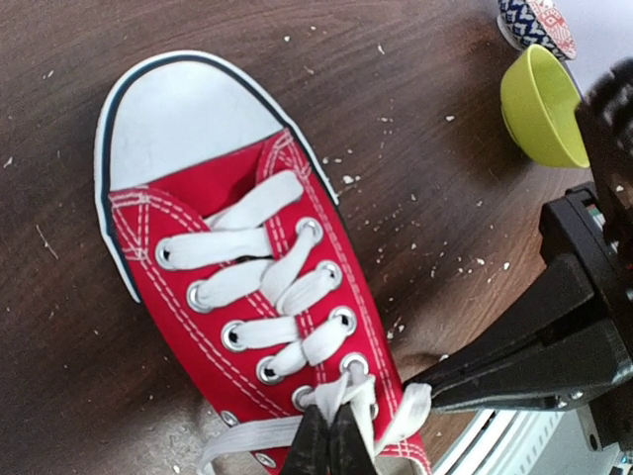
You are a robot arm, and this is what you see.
Input: Measure how far the red sneaker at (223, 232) is from the gripper's fingertips. Use centimetres. Just the number.
Output: 6.7
Input: Tell me the along-axis distance from the gripper's tips to the green bowl at (546, 118). Use centimetres. Just the number.
Output: 15.0
Input: What is the depth value of the patterned bowl at (528, 22) (centimetres)? Just the number.
Output: 22.4
Input: Seen from my wrist camera, is the patterned bowl at (528, 22) above or below my line, and how far (centimetres)? Just the number. Count up as positive.
Output: 18.8
Input: Quick one: lateral offset from the jaws to the green bowl at (546, 118) (centimetres)? Just the number. Use signs: + is right.
Output: 15.6
Input: need to line the fingers up with the patterned bowl at (528, 22), which way, left or right?
Output: right
